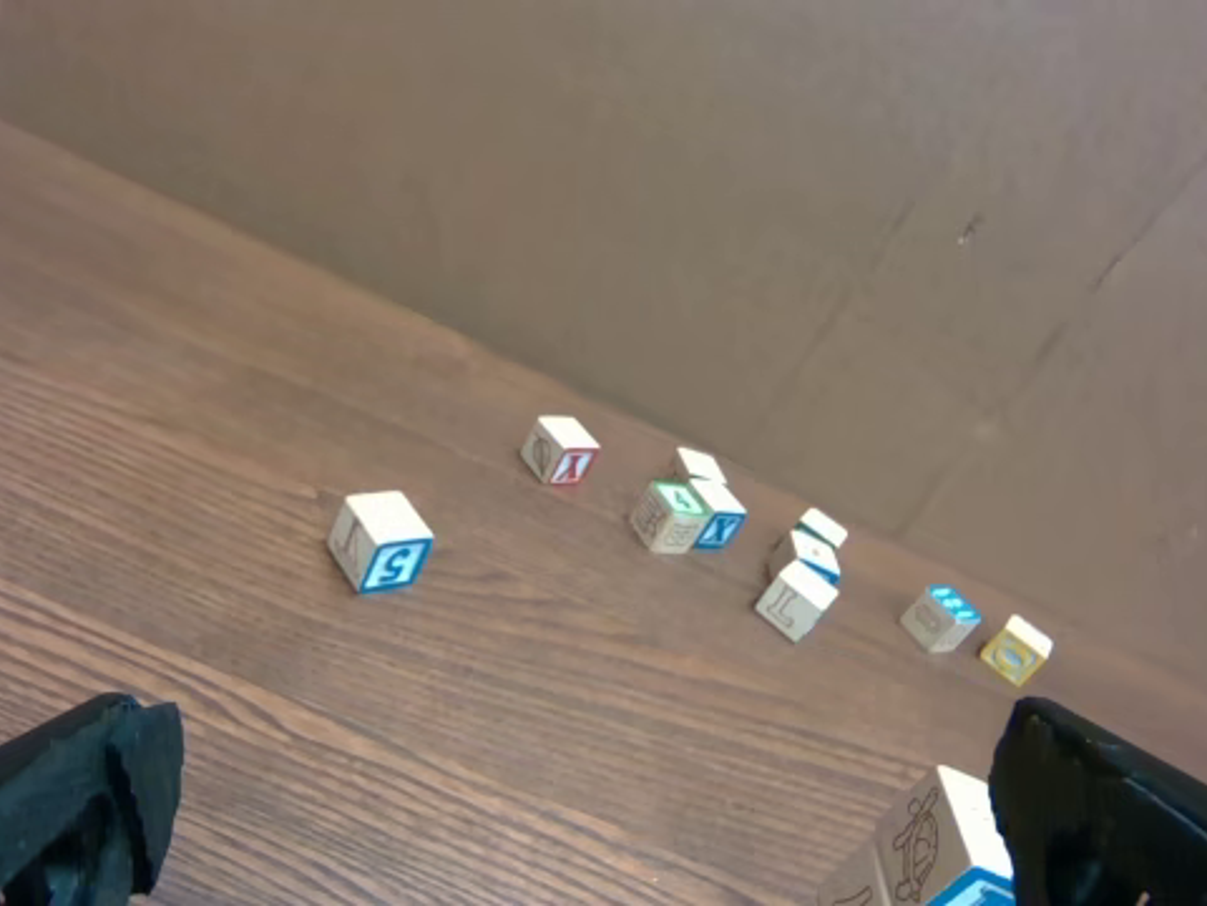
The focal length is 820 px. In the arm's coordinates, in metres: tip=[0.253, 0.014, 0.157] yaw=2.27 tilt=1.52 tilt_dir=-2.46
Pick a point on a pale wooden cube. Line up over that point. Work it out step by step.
Pale wooden cube: at (383, 539)
Going straight down, the gripper lands: below the image
Gap right in the image ≈ -0.013 m
Gap up in the image ≈ 0.210 m
Image right, in the arm's axes = (cos(yaw), sin(yaw)) = (cos(2.27), sin(2.27)) = (-0.644, 0.765)
Image up, in the arm's axes = (-sin(yaw), cos(yaw)) = (-0.765, -0.644)
Move = gap right * image right + gap up * image up = -0.013 * (-0.644, 0.765) + 0.210 * (-0.765, -0.644) = (-0.152, -0.145) m
Target = tip + move = (0.253, 0.014) + (-0.152, -0.145) = (0.101, -0.131) m
Distance to move = sqrt((-0.152)^2 + (-0.145)^2) = 0.210 m
Lined up to begin with (within 0.02 m)? 0.210 >= 0.02, so no
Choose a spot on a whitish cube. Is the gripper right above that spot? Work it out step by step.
Whitish cube: at (672, 514)
Going straight down, the gripper lands: below the image
Gap right in the image ≈ 0.138 m
Gap up in the image ≈ 0.326 m
Image right, in the arm's axes = (cos(yaw), sin(yaw)) = (cos(2.27), sin(2.27)) = (-0.644, 0.765)
Image up, in the arm's axes = (-sin(yaw), cos(yaw)) = (-0.765, -0.644)
Move = gap right * image right + gap up * image up = 0.138 * (-0.644, 0.765) + 0.326 * (-0.765, -0.644) = (-0.338, -0.104) m
Target = tip + move = (0.253, 0.014) + (-0.338, -0.104) = (-0.085, -0.090) m
Distance to move = sqrt((-0.338)^2 + (-0.104)^2) = 0.354 m
Lined up (within 0.02 m)? 0.354 >= 0.02, so no
